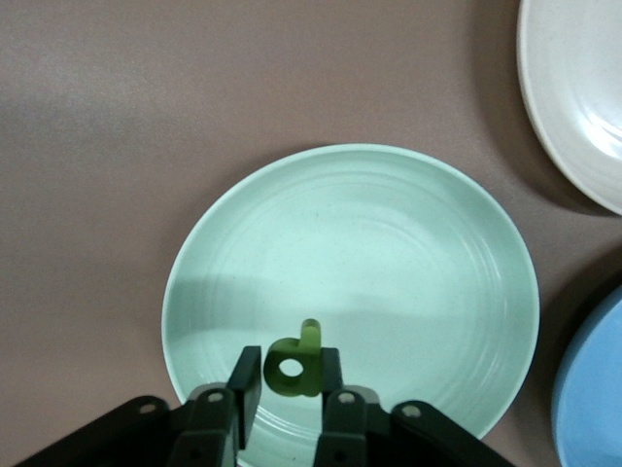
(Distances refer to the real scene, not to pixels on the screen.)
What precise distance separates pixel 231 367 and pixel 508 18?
0.24 meters

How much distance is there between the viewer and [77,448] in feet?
0.30

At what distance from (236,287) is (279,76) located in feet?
0.37

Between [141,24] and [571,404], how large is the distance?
320 millimetres

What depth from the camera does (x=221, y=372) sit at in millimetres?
213

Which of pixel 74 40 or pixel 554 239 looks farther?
pixel 554 239

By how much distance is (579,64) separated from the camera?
0.19m

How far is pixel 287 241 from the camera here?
205mm

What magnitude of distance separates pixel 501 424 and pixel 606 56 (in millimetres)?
224

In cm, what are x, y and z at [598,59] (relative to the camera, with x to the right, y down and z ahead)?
(14.6, -9.1, 19.2)

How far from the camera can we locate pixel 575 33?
0.19 m

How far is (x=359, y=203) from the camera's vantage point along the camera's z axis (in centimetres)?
20.2

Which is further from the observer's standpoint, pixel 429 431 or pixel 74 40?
pixel 74 40

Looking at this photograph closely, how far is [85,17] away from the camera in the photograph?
0.593 ft

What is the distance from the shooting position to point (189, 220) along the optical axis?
20.5 cm

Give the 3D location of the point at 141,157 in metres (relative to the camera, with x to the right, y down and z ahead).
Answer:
(-0.091, -0.042, 0.197)

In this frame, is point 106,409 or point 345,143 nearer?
point 345,143

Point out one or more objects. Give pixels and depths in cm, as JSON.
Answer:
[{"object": "green letter", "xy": [296, 362], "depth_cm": 16.0}]
